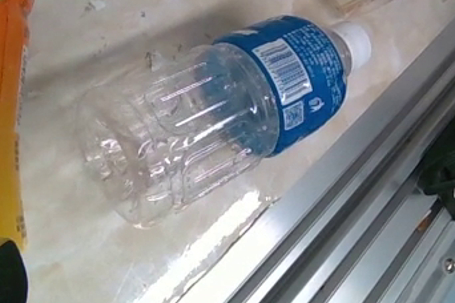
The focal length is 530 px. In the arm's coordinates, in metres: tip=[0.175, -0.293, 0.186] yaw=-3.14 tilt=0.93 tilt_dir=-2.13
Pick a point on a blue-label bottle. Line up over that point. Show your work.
Blue-label bottle: at (248, 105)
Where the gripper would land: (55, 245)
Gap right in the picture ~ 0.068 m
Gap up in the picture ~ 0.064 m
Picture right, in the arm's axes = (cos(yaw), sin(yaw)) = (cos(-3.14), sin(-3.14)) = (-1.000, -0.002)
Picture up, in the arm's axes = (-sin(yaw), cos(yaw)) = (0.002, -1.000)
Move = gap right * picture right + gap up * picture up = 0.068 * (-1.000, -0.002) + 0.064 * (0.002, -1.000) = (-0.068, -0.064) m
Target = tip + move = (0.175, -0.293) + (-0.068, -0.064) = (0.107, -0.357) m
Distance to move = sqrt((-0.068)**2 + (-0.064)**2) = 0.093 m
Lined up before the move (within 0.02 m)? 0.093 >= 0.02, so no
